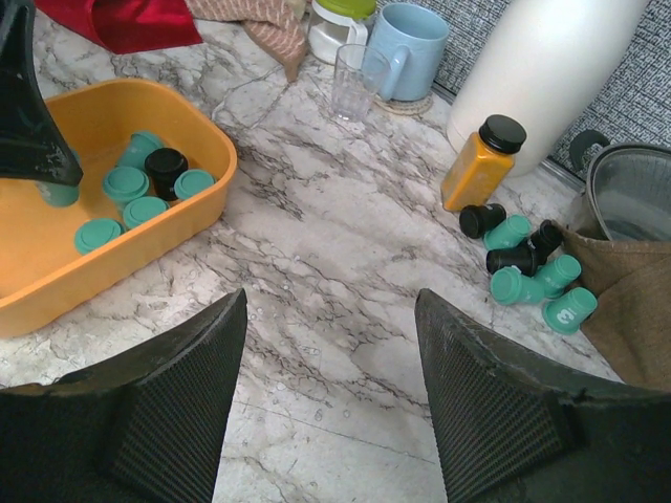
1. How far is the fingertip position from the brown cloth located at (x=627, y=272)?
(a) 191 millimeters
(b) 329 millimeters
b
